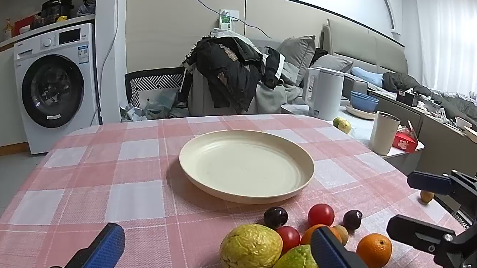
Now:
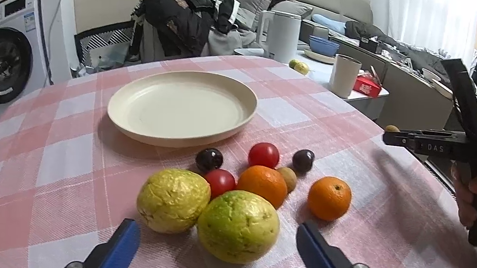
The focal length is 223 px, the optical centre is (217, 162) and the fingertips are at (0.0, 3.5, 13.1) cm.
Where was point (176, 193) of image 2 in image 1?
[260, 245]
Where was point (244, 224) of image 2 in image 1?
out of view
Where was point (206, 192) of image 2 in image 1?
[281, 245]
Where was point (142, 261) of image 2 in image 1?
out of view
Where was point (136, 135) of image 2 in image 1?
[208, 188]
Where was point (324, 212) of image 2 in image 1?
[370, 262]
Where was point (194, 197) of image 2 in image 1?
[273, 249]
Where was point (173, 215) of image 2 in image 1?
[255, 263]
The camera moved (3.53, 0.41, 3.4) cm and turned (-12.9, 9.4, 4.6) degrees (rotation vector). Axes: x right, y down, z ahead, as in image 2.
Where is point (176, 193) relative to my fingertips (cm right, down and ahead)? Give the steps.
Match in image 1: (260, 245)
Lens distortion: small
With the camera's turn undone = (260, 245) rotated by (12.9, -9.4, -4.6) degrees = (226, 188)
Shift in x = 226 − 176 = 50 px
Pixels from centre = 226 − 217 = 9 px
Depth = (focal length × move right − pixels from centre × move ahead) ÷ shift = (223 × 3.53 − 9 × 3.4) ÷ 50 = (787.19 − 30.6) ÷ 50 = 756.59 ÷ 50 = 15.1 cm
Right of the camera = (x − centre x) × depth ÷ focal length = (176 − 217) × 15.1 ÷ 223 = -2.8 cm
Down from the camera = (y − centre y) × depth ÷ focal length = (193 − 162) × 15.1 ÷ 223 = 2.1 cm
Offset = (right, down, depth) − fingertips = (-2.8, 2.1, 15.1) − (0.0, 3.5, 13.1) = (-2.8, -1.4, 2.0) cm
Between the fingers? no
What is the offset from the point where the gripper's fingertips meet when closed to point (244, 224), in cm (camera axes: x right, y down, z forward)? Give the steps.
Match in image 1: out of view, so can't triangulate
Depth ≈ 12.6 cm
Right of the camera = (x − centre x) × depth ÷ focal length = (244 − 217) × 12.6 ÷ 223 = 1.5 cm
Down from the camera = (y − centre y) × depth ÷ focal length = (224 − 162) × 12.6 ÷ 223 = 3.5 cm
Offset = (right, down, depth) − fingertips = (1.5, 3.5, 12.6) − (0.0, 3.5, 13.1) = (1.5, 0.0, -0.5) cm
Between the fingers? yes
